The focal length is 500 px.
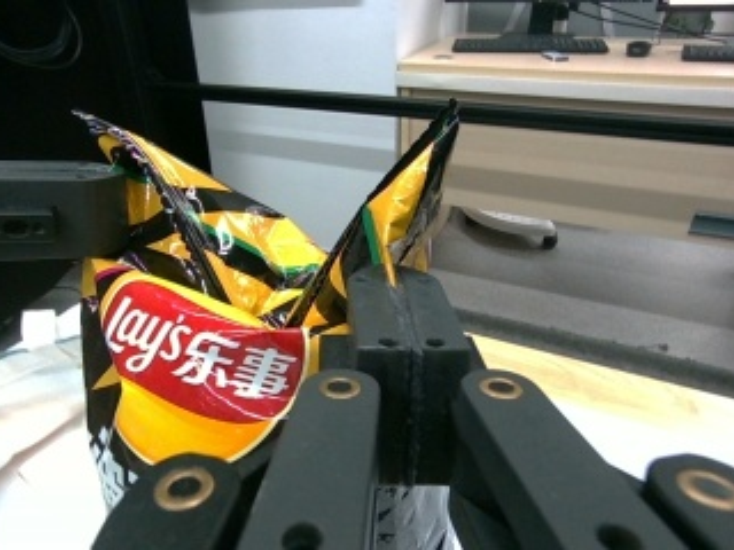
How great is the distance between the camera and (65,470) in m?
0.413

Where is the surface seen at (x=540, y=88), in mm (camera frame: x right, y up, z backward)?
(428, 464, -1250)

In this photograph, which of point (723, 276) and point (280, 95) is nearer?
point (280, 95)

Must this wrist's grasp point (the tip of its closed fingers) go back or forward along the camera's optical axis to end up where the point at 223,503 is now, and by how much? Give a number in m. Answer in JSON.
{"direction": "back", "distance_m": 0.061}

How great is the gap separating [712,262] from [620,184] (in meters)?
0.809

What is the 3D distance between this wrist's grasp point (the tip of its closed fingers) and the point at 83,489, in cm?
40.9

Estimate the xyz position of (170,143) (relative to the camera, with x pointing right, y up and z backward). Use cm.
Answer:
(-61.2, 41.2, -152.6)

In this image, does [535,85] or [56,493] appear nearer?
[56,493]

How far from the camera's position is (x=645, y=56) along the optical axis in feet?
4.456

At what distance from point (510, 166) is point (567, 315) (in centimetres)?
52.0

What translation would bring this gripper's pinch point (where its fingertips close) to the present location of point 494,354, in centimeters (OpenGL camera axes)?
(13.9, -8.2, -45.4)

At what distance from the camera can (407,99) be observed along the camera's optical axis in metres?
1.135

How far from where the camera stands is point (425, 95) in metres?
1.395

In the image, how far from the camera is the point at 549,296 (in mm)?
1696

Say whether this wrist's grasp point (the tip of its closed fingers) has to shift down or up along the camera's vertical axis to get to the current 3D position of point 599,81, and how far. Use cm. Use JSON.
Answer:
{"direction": "up", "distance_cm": 46.8}

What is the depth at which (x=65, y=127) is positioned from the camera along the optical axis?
1.378 metres

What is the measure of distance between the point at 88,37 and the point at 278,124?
1.951 feet

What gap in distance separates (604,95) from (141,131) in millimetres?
1268

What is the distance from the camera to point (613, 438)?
446 mm

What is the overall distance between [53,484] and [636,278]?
1833 millimetres

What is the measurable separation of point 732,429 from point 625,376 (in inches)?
3.84

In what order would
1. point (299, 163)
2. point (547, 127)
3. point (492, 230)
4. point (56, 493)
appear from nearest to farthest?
1. point (56, 493)
2. point (547, 127)
3. point (299, 163)
4. point (492, 230)

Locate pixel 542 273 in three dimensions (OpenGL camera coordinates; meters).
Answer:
(0.627, 0.004, -1.814)

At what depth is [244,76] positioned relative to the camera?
62.57 inches

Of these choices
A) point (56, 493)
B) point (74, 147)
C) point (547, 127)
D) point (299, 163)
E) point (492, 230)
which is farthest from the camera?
point (492, 230)

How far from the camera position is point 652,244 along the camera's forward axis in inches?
77.95

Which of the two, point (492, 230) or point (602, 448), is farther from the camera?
point (492, 230)
